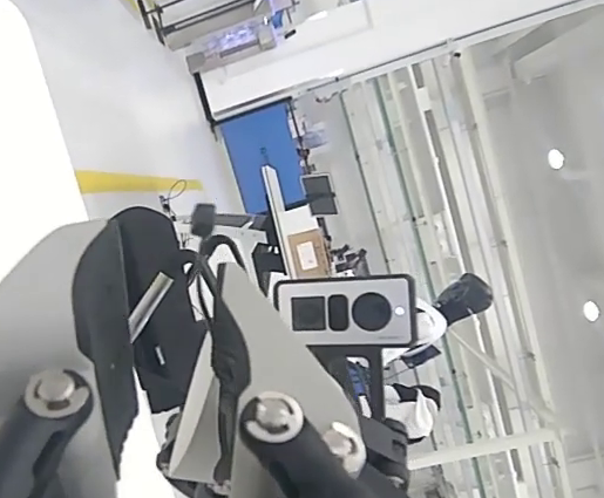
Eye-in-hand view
the point at column 429, row 33 distance from lens: 4.11 m.
the point at column 138, row 55 distance from viewpoint: 4.21 m.
real distance the point at column 448, row 142 to the point at column 332, row 140: 1.15 m.
depth reading for the point at column 350, row 327: 0.27 m.
the point at column 537, row 476 z distance from camera: 5.75 m.
the point at column 138, row 55 / the point at column 537, row 476 distance: 5.26 m.
lens-to-point at column 35, row 108 distance: 0.51 m.
the point at column 448, row 142 range from camera: 5.73 m.
